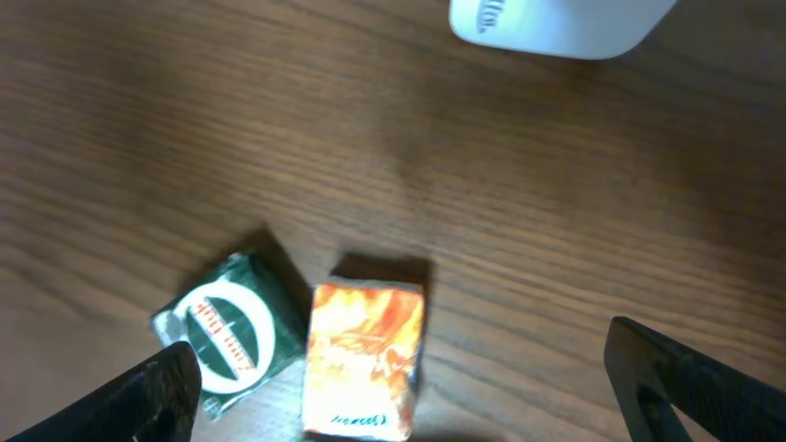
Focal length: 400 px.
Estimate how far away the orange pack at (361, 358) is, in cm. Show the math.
Real size: about 5.2 cm
Endpoints: (308, 353), (416, 364)
Size in the image = sqrt((416 - 308)^2 + (364 - 353)^2) = 109 px
Distance = focal length * real size / size in the image = 400 * 5.2 / 109 = 19.1 cm
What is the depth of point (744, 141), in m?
0.199
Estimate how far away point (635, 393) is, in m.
0.080
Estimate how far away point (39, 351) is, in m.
0.236
